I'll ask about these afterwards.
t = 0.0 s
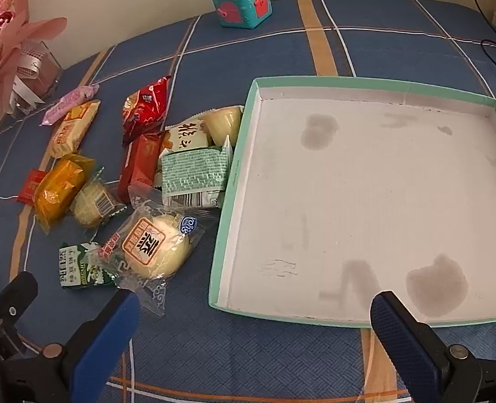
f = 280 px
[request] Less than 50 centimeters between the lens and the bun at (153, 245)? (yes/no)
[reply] Yes.
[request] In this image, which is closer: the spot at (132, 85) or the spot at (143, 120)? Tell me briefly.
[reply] The nearer one is the spot at (143, 120).
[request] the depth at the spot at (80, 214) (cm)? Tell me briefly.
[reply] It's 26.4 centimeters away.
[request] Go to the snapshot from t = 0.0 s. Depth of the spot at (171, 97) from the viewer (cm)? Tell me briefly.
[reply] About 33.9 centimeters.
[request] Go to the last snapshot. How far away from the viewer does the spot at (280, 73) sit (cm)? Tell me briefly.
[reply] I'd say 31.3 centimeters.
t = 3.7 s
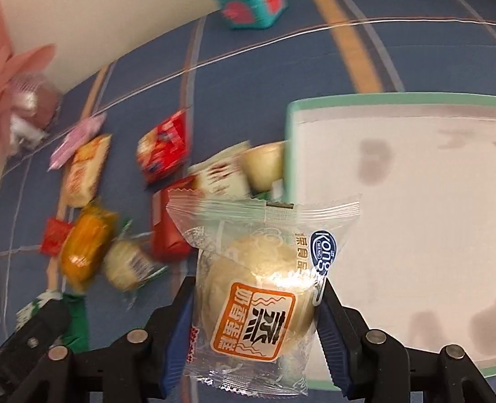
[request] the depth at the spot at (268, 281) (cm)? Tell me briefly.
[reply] Close to 9.6 centimeters.
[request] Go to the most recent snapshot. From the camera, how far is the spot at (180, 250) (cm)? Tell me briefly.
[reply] Around 22.8 centimeters.
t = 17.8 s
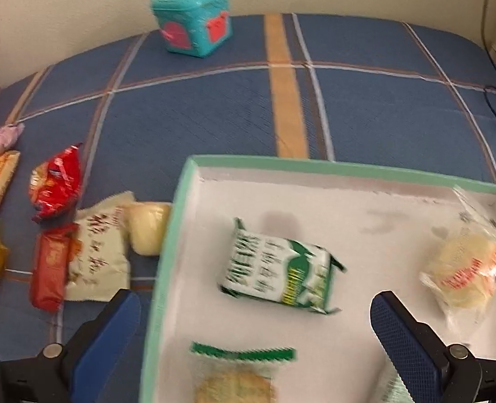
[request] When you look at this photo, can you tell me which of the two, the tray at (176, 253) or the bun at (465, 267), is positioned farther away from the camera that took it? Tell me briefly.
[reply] The tray, I'd say.
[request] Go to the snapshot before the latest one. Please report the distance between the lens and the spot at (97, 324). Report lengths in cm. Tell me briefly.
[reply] About 26.3 centimeters from the camera.
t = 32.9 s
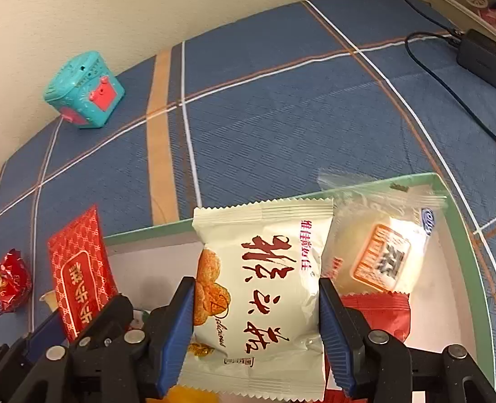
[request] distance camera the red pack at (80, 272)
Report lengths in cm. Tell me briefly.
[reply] Somewhere near 15.3 centimeters.
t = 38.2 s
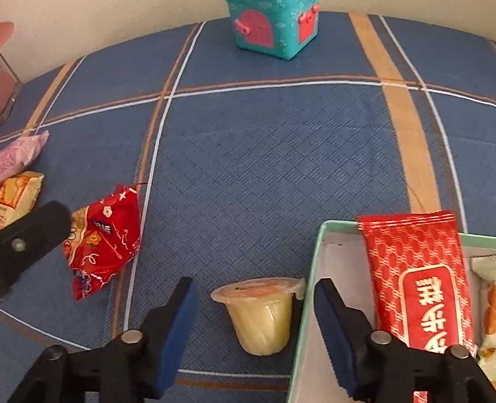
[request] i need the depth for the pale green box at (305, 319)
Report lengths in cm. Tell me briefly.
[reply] Depth: 12.2 centimeters.
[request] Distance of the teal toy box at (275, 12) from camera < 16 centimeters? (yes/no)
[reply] No.
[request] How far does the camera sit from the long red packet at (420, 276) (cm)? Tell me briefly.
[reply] Maybe 11.4 centimeters.
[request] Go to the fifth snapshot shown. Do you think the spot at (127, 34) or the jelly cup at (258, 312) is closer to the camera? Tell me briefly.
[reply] It looks like the jelly cup at (258, 312) is nearer.
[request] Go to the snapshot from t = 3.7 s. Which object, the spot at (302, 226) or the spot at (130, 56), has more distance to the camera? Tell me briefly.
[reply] The spot at (130, 56) is more distant.
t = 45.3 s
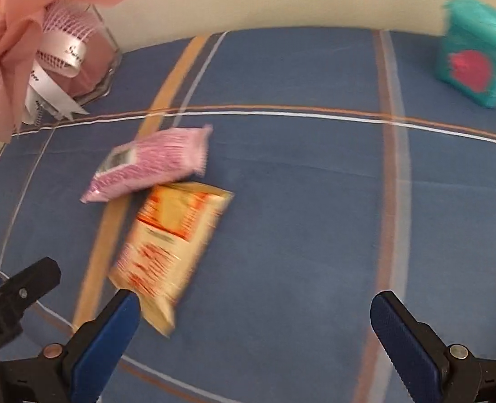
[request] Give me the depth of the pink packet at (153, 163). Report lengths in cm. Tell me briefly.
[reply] It's about 18.7 centimeters away.
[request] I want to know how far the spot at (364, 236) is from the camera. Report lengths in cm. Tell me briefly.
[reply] It's roughly 17.0 centimeters from the lens.
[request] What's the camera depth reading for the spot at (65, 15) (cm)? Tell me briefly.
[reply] It's about 19.2 centimeters away.
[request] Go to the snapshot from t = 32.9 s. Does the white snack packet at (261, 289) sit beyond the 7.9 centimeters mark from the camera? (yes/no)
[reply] Yes.
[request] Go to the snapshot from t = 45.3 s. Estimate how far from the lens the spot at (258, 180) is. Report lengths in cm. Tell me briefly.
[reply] Depth: 20.6 centimeters.
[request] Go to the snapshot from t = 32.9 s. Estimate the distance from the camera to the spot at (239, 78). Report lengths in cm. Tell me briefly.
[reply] Looks like 27.7 centimeters.
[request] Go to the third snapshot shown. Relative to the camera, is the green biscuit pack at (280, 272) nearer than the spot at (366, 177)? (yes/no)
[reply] Yes.
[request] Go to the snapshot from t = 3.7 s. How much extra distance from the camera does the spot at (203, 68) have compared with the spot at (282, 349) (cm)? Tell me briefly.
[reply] That's about 23.8 centimeters.
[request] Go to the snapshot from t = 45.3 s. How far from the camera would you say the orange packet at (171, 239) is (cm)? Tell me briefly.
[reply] 17.0 centimeters or so.
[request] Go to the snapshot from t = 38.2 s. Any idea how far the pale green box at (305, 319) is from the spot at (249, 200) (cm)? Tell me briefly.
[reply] Looks like 8.9 centimeters.
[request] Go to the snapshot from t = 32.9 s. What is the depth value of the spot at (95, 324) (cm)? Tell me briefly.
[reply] 11.8 centimeters or so.
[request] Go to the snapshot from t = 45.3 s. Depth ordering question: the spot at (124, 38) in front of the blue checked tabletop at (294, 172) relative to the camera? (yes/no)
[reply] No.
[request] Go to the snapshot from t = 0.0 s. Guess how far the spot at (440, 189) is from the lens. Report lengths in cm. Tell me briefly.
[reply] The spot at (440, 189) sits about 20.8 centimeters away.
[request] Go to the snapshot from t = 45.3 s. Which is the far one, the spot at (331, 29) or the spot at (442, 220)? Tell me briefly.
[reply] The spot at (331, 29), it's more distant.
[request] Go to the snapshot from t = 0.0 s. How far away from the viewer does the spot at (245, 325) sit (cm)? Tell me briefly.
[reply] 19.6 centimeters.
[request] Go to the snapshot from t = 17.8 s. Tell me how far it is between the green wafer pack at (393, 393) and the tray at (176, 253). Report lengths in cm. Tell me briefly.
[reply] 17.1 centimeters or so.
